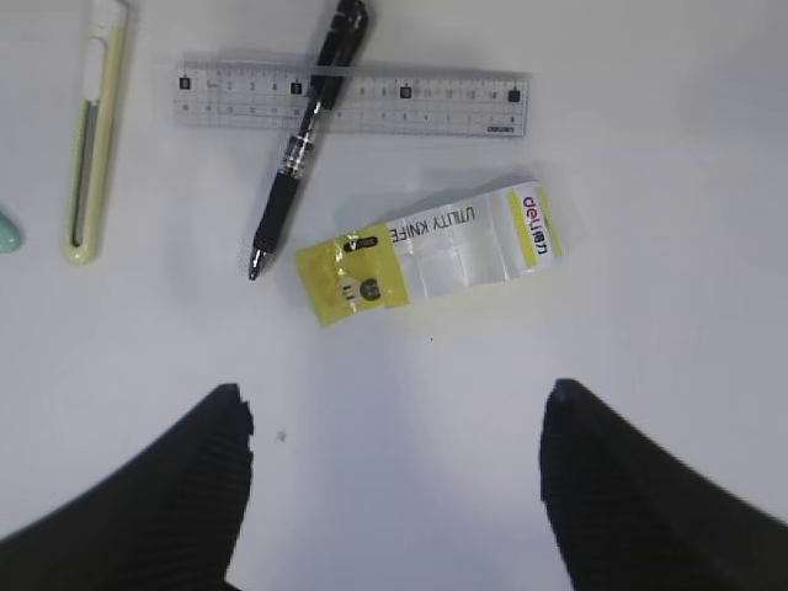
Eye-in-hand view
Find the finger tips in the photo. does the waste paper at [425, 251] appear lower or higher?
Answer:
higher
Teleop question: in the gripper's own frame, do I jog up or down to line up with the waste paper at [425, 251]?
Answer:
down
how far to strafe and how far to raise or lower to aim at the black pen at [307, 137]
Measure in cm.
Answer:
3.5 centimetres to the left; 1.4 centimetres up
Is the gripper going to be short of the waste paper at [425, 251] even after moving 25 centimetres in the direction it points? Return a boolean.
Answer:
false
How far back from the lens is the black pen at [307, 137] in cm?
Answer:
around 28.3 centimetres
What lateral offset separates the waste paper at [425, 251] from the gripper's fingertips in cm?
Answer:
1.8 centimetres to the right
